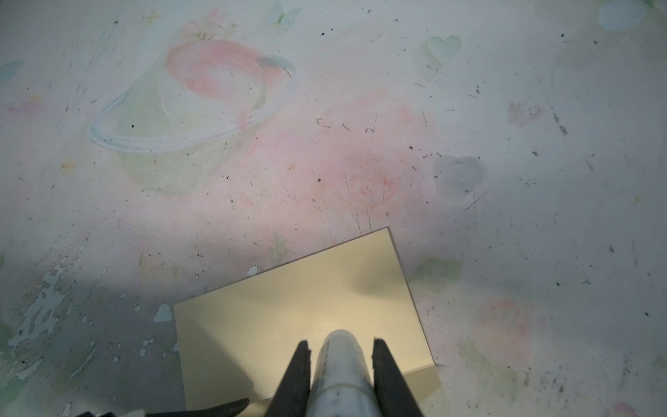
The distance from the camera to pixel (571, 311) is 7 inches.
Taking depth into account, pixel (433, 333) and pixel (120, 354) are 12 inches apart.
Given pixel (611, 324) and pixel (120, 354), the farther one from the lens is pixel (120, 354).
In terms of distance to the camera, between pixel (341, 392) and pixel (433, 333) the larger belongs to pixel (433, 333).
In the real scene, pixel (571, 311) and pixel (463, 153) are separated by 6 inches, point to point.
